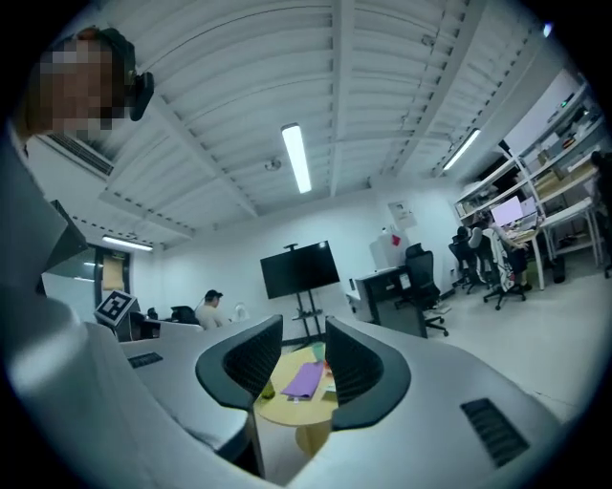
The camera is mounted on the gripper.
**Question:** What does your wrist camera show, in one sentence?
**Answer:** It shows a fisheye view of a white-walled office or lab, with my two dark gripper fingers in front of a small round table holding a purple item.

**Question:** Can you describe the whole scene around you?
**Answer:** I'm in a bright room with white walls and a white ribbed ceiling, and a small pale yellow round table with a purple item on it is just beyond my gripper. A black screen on a stand is near the back wall, with desks, office chairs and loaded shelves to the right. One person wearing dark headgear is close by at the upper left, and another in a dark cap is farther back on the left.

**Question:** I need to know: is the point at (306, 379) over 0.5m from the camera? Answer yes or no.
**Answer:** yes

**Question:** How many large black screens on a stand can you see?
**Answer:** Just one.

